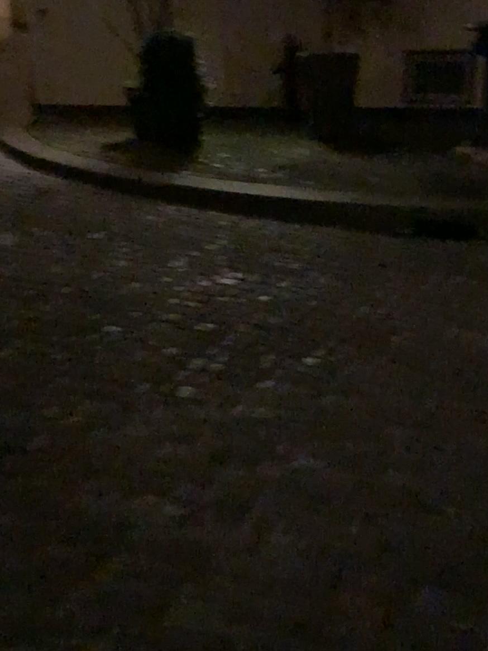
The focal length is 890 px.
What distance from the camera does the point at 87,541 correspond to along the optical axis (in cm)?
229

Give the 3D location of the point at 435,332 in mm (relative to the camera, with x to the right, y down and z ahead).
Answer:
(788, 29, 3657)

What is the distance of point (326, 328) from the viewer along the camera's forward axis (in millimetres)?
3729

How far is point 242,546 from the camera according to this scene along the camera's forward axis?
2.27m

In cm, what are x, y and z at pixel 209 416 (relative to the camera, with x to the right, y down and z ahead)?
(-12, 30, 298)

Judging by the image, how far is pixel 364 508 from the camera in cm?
242

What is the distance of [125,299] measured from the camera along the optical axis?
4120 mm

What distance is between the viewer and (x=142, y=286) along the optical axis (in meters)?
4.29

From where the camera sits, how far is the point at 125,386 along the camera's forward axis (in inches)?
126

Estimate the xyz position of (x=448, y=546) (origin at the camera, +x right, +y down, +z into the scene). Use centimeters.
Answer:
(51, 55, 224)

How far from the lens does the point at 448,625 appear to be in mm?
1952

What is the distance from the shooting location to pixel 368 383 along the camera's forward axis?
319 centimetres
